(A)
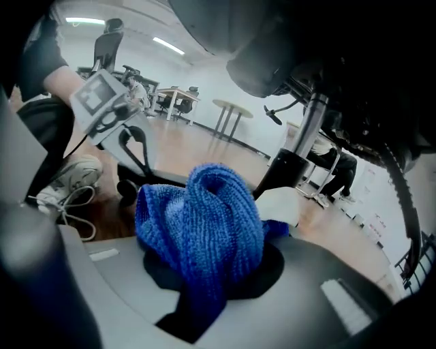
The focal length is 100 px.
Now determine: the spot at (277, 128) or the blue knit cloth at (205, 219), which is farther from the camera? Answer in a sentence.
The farther one is the spot at (277, 128).

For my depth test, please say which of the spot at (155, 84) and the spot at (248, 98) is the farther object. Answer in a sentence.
The spot at (155, 84), it's more distant.

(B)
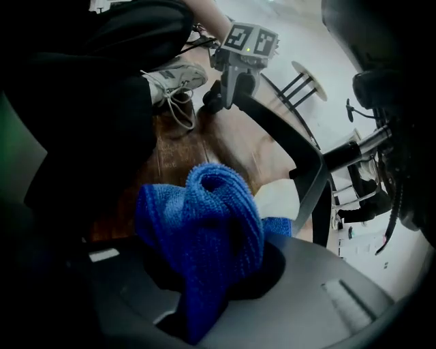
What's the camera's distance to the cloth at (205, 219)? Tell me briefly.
Roughly 6 centimetres from the viewpoint.

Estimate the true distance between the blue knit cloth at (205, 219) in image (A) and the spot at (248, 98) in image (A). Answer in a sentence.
I'd say 303 centimetres.

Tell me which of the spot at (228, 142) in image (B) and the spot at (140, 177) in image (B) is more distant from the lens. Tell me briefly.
Looks like the spot at (228, 142) in image (B).

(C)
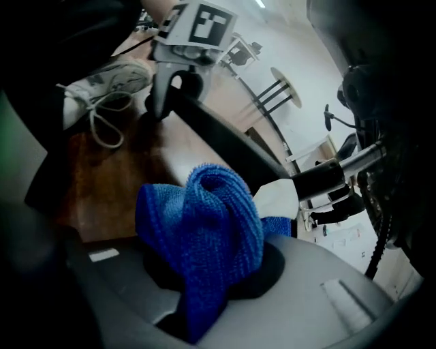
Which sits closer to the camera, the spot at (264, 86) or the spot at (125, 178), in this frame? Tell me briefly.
The spot at (125, 178), I think.

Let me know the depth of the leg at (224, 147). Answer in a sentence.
I'd say 16 centimetres.

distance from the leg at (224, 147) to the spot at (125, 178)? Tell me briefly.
Roughly 18 centimetres in a straight line.

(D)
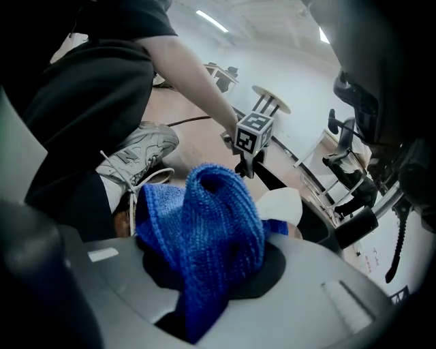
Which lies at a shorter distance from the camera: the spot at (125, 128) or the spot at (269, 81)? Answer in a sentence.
That's the spot at (125, 128).

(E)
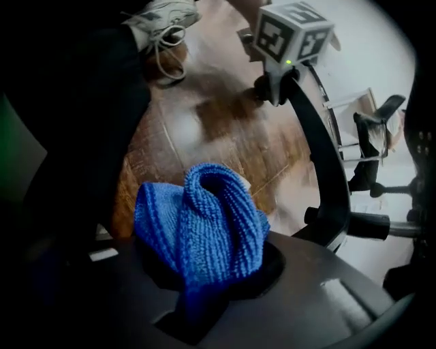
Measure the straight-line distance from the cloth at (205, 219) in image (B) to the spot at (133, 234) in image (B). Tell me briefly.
About 14 centimetres, straight-line.

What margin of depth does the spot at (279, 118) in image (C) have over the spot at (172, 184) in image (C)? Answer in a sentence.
That's about 184 centimetres.

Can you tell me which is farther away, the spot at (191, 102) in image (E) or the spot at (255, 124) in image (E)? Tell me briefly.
Looks like the spot at (255, 124) in image (E).

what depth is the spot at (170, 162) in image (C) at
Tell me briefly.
22 centimetres or so.

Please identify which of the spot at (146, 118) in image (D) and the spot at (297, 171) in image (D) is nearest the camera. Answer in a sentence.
The spot at (146, 118) in image (D) is nearer the lens.

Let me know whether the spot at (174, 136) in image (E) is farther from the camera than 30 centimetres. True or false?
false

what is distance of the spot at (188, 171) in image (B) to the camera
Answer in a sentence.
It's 19 centimetres away.

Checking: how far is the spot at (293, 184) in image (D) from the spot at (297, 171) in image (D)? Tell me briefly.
Around 74 centimetres.

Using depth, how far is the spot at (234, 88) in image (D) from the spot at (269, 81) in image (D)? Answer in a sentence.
My estimate is 99 centimetres.

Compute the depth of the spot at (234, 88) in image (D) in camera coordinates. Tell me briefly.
247 centimetres from the camera.

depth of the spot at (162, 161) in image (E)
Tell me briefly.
About 13 centimetres from the camera.

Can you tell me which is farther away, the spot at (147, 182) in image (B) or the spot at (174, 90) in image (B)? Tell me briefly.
Farther: the spot at (174, 90) in image (B)

